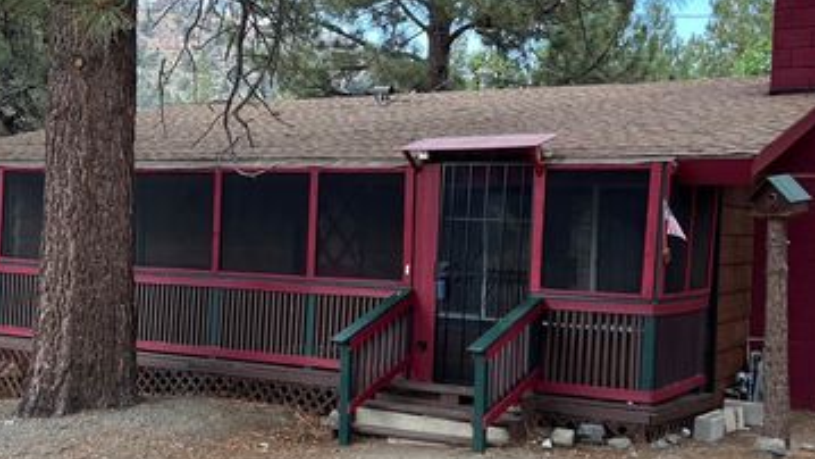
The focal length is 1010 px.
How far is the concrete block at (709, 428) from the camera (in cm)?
818.0
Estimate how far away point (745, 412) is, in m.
8.930
